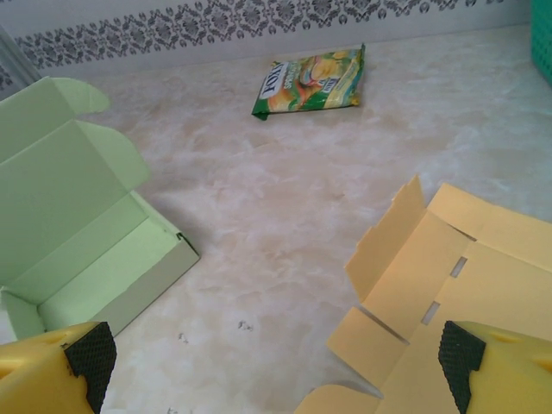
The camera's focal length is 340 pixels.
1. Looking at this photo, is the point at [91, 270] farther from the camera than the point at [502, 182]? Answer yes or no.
Yes.
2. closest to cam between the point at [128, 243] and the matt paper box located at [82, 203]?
The matt paper box located at [82, 203].
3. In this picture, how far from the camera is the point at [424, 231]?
Around 27.3 centimeters.
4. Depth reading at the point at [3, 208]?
Around 27.3 centimeters.
